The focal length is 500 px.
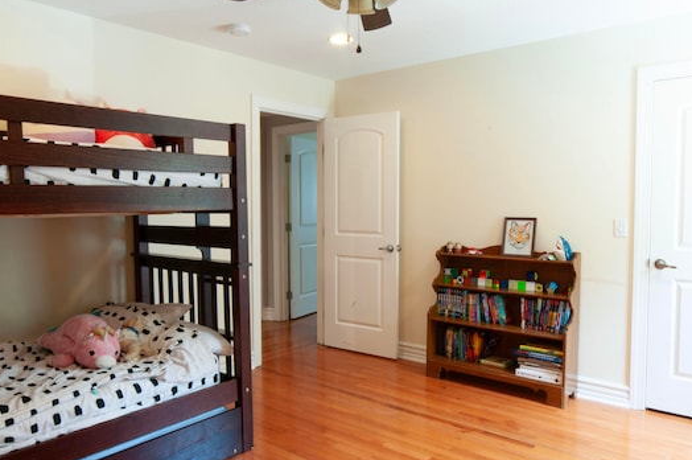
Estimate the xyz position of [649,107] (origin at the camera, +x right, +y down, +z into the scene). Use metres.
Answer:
(1.79, -0.72, 2.91)

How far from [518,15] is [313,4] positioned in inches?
45.2

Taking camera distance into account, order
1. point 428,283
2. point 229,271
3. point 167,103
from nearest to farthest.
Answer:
point 229,271
point 167,103
point 428,283

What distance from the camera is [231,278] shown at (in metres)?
2.48

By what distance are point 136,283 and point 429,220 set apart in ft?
6.91

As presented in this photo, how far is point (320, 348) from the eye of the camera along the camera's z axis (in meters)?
4.31

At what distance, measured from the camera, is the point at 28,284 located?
272 centimetres

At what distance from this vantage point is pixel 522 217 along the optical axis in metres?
3.40

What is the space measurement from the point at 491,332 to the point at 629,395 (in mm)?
906

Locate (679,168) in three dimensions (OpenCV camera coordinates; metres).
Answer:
(1.92, -0.35, 2.84)

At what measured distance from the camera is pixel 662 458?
2.42 metres

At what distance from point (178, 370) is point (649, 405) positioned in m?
2.70

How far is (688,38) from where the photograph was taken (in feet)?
9.08

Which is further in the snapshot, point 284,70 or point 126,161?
point 284,70

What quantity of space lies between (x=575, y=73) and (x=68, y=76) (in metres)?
3.01

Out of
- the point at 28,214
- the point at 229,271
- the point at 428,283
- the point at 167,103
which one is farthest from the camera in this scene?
the point at 428,283

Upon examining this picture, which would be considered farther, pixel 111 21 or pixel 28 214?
pixel 111 21

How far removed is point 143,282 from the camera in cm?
311

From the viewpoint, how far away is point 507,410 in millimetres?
3000

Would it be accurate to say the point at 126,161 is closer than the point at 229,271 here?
Yes

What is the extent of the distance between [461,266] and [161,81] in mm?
2375

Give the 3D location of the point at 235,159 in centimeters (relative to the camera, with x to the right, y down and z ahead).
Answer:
(-53, -34, 241)

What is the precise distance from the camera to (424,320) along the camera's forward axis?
3.90m
